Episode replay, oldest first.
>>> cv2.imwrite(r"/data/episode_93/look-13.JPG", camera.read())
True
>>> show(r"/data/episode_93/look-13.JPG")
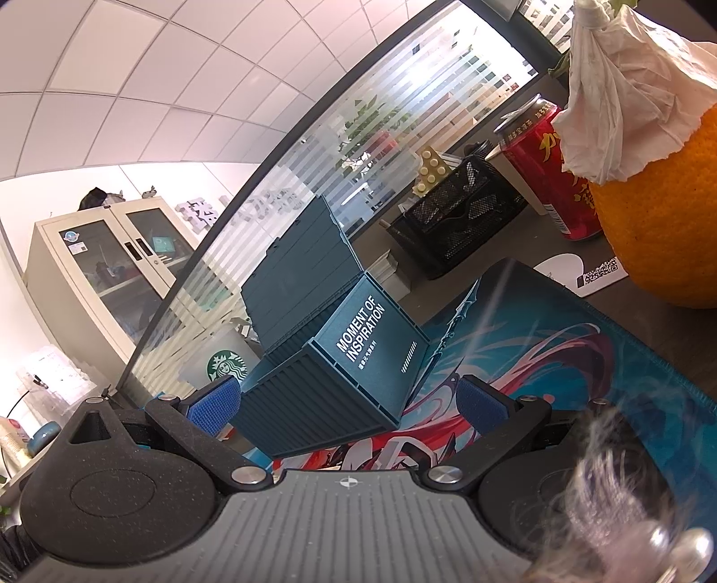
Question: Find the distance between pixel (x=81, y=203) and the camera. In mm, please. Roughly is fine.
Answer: ~1288 mm

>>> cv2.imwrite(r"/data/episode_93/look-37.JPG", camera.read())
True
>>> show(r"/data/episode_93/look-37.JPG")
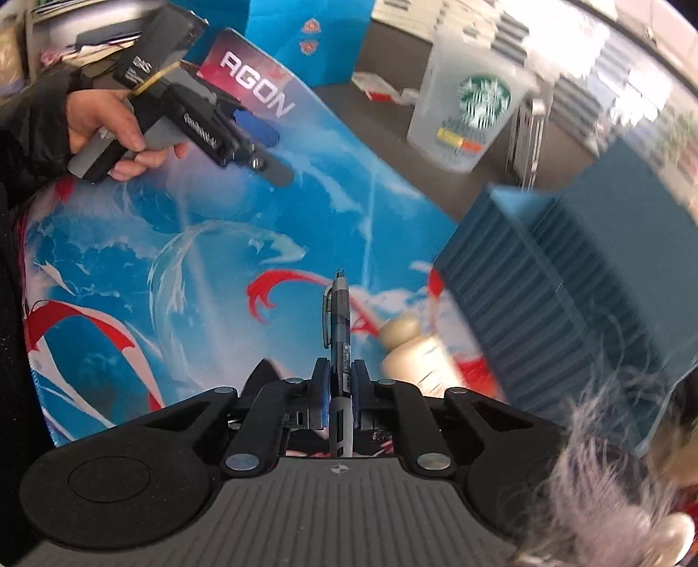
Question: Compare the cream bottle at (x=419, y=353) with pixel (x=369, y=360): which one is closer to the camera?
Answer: The cream bottle at (x=419, y=353)

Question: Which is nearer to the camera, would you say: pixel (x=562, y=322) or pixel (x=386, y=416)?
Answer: Pixel (x=386, y=416)

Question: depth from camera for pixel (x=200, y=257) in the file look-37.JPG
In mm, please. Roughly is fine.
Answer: ~235 mm

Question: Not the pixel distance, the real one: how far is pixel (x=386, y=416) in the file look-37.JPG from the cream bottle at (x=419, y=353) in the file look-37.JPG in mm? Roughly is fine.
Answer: ~106 mm

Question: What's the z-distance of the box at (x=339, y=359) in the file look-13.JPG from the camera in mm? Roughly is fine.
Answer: ~243 mm

